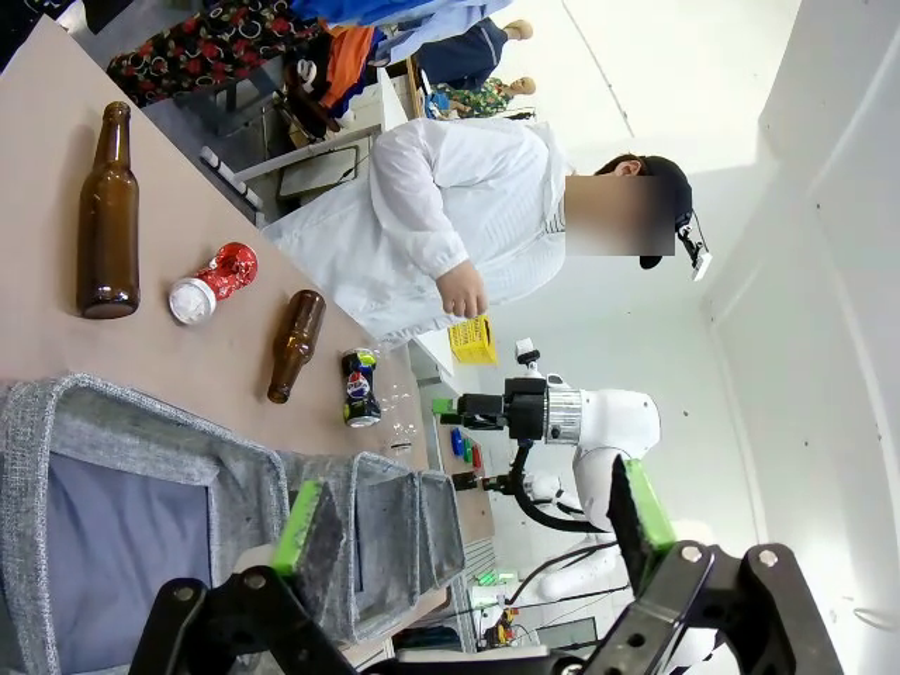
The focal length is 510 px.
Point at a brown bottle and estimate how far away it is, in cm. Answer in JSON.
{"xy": [107, 218], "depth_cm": 32.4}
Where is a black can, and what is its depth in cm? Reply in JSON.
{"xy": [357, 364], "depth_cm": 84.7}
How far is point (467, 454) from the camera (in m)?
2.644
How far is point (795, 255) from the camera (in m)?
2.253
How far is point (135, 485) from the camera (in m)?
0.349
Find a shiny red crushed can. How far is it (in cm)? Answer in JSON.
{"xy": [194, 296], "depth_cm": 43.9}
